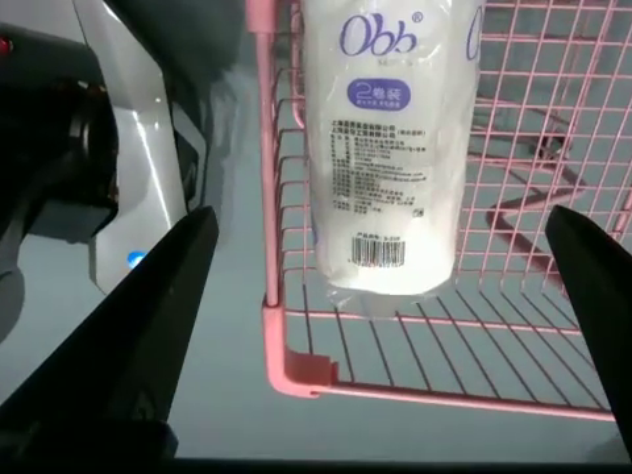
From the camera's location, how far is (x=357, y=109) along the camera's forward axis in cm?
18.1

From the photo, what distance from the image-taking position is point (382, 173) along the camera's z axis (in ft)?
0.63

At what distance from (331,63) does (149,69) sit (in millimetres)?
604

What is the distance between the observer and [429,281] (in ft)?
0.74

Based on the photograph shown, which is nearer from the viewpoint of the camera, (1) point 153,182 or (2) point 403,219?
(2) point 403,219

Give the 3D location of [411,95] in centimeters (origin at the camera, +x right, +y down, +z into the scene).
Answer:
(3.9, -5.8, 17.3)

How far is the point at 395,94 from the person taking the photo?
173 mm

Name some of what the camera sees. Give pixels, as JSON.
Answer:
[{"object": "pink wire cart", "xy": [289, 369]}]

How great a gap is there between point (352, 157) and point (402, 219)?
3.8 cm

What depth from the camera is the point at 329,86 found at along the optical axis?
0.594 ft

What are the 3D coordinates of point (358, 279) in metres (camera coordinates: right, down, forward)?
(0.023, 0.022, 0.224)

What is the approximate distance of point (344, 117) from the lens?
0.18m

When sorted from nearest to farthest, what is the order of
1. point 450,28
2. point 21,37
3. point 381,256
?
point 450,28
point 381,256
point 21,37

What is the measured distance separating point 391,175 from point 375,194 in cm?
1.2

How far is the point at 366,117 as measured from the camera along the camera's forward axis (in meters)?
0.18

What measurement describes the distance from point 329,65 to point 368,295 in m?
0.13

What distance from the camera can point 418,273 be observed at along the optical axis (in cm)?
21.9

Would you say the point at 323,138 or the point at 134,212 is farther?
the point at 134,212
